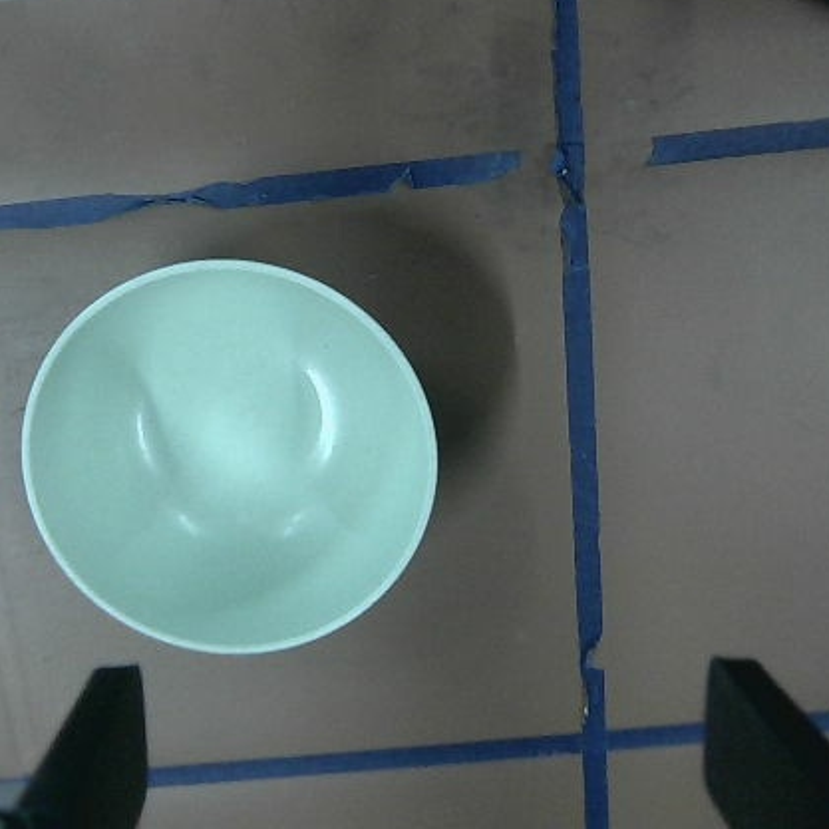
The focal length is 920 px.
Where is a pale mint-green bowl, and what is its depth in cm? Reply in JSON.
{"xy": [231, 436], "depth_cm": 35.3}
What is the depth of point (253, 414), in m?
0.350
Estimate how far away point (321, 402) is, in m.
0.346
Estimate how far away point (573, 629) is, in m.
0.373
